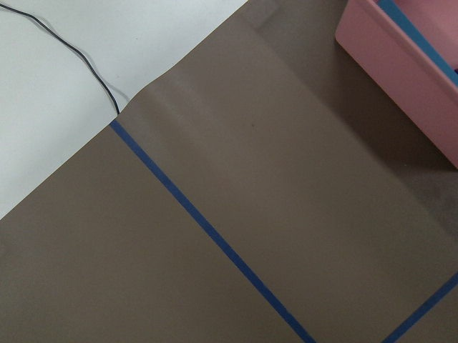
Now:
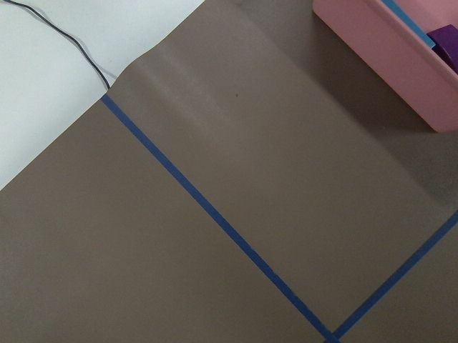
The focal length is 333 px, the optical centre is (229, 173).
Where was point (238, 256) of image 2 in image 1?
[250, 294]
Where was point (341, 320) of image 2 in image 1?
out of view
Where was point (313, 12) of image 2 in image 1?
[335, 41]
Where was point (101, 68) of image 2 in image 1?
[109, 84]
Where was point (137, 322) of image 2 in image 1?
out of view
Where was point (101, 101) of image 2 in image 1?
[110, 126]
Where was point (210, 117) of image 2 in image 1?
[224, 148]
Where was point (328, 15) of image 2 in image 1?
[352, 46]
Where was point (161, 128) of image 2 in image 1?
[173, 158]
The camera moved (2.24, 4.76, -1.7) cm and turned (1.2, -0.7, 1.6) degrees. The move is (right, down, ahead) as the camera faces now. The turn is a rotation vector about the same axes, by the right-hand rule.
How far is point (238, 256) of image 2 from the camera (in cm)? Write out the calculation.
Same point in image 1: (250, 294)
Lens distortion: small
Without the rotation = (250, 294) rotated by (-1.2, 0.7, -1.6) degrees = (258, 301)
Shift in y = 301 - 256 = 45 px
Pixels from centre = 301 - 173 = 128 px
Depth = (focal length × move down - pixels from centre × move ahead) / shift = (333 × 4.76 - 128 × (-1.7)) / 45 = (1585.08 - (-217.6)) / 45 = 1802.68 / 45 = 40.1 cm
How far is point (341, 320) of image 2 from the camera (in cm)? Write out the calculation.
Same point in image 1: out of view, so can't triangulate
Depth ≈ 38.5 cm
